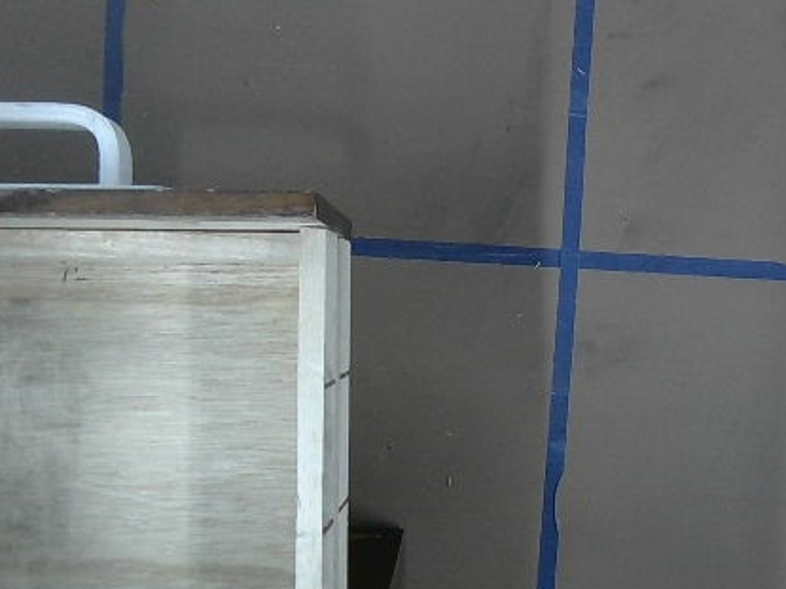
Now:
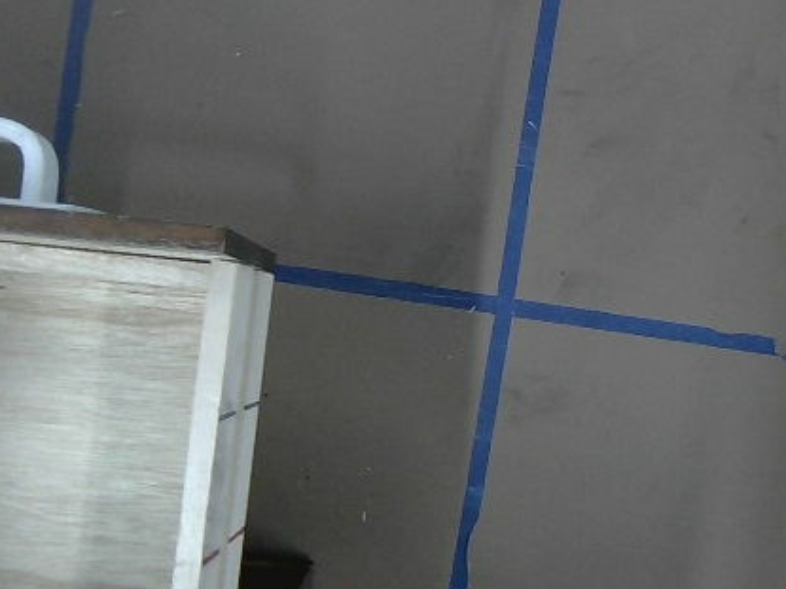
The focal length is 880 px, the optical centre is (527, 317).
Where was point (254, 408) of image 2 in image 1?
[346, 377]
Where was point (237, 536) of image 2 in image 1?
[344, 506]
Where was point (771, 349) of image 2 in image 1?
out of view
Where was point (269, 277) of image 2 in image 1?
[348, 245]
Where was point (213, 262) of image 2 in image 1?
[301, 230]
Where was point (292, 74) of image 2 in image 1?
[335, 43]
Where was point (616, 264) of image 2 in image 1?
[678, 206]
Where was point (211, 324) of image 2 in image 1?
[307, 293]
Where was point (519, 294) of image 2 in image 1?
[583, 245]
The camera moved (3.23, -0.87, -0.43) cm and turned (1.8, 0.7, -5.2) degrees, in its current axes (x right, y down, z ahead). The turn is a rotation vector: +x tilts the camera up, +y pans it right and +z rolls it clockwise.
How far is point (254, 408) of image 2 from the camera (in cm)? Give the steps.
Match in image 1: (346, 377)
Lens distortion: small
Without the rotation = (346, 377) rotated by (-1.8, -0.7, 5.2) degrees = (328, 388)
Parallax in x = 328 − 254 = 74 px
Pixels from centre = 328 − 527 = -199 px
Depth = (focal length × move right − pixels from centre × move ahead) ÷ parallax = (880 × 3.23 − (-199) × (-0.43)) ÷ 74 = (2842.4 − 85.57) ÷ 74 = 2756.83 ÷ 74 = 37.3 cm
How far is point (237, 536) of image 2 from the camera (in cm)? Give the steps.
Match in image 1: (344, 506)
Lens distortion: small
Without the rotation = (344, 506) rotated by (-1.8, -0.7, 5.2) degrees = (314, 518)
Parallax in x = 314 − 237 = 77 px
Pixels from centre = 314 − 527 = -213 px
Depth = (focal length × move right − pixels from centre × move ahead) ÷ parallax = (880 × 3.23 − (-213) × (-0.43)) ÷ 77 = (2842.4 − 91.59) ÷ 77 = 2750.81 ÷ 77 = 35.7 cm
